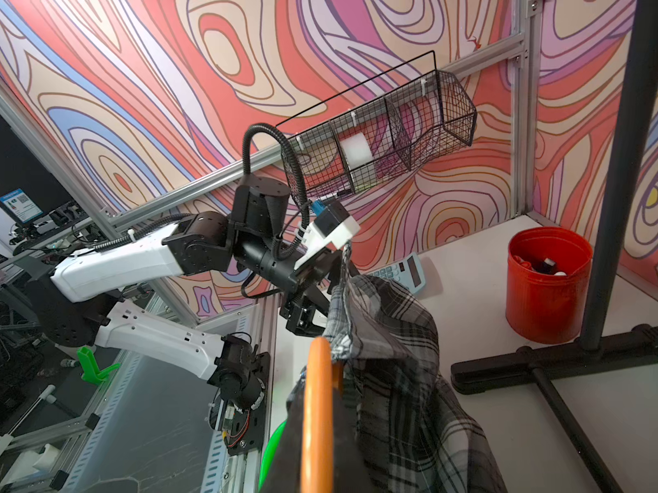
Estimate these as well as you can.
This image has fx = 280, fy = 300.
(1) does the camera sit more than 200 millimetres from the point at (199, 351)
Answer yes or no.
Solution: Yes
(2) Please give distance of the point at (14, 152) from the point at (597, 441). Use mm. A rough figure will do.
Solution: 1196 millimetres
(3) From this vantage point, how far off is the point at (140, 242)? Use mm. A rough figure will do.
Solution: 383 millimetres
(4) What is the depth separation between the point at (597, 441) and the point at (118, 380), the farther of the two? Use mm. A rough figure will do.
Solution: 421 millimetres
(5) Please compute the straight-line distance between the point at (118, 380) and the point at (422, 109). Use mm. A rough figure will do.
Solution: 1076 millimetres
